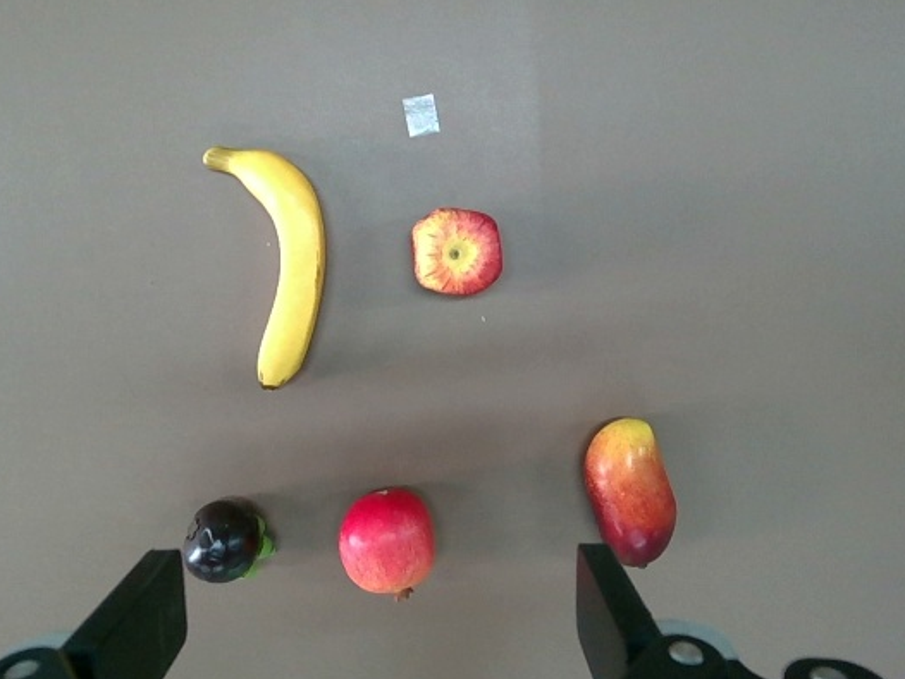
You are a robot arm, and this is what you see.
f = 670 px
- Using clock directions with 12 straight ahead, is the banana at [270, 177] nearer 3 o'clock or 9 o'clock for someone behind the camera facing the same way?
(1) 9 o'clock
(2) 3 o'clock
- (1) 9 o'clock
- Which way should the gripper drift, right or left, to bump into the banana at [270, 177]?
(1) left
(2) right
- (1) left
